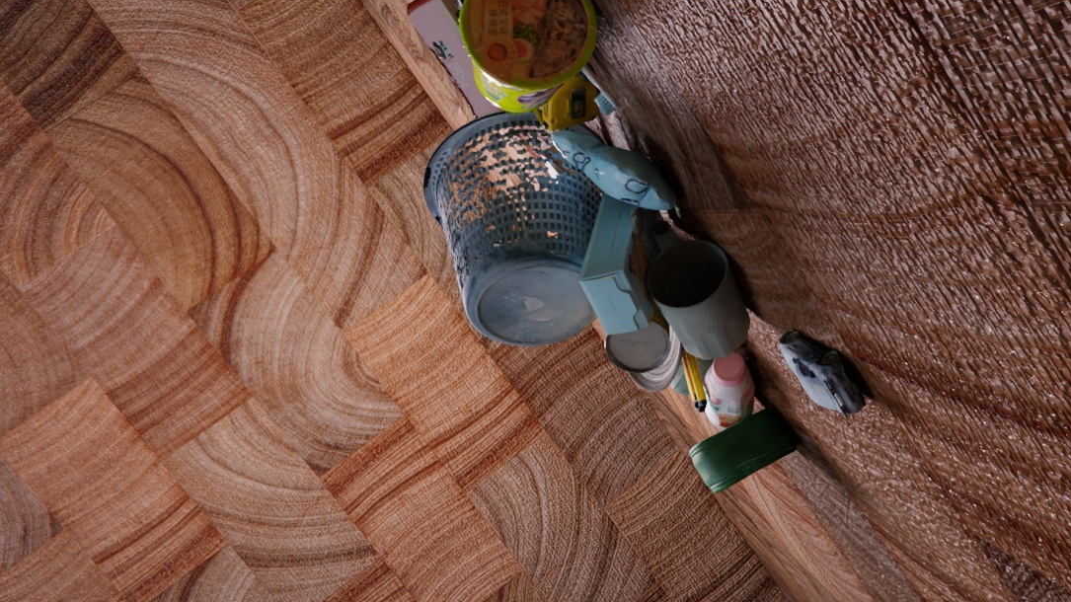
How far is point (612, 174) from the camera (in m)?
0.888
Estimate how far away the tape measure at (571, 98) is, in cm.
91.8
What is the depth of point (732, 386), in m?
1.136
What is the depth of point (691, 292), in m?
0.896
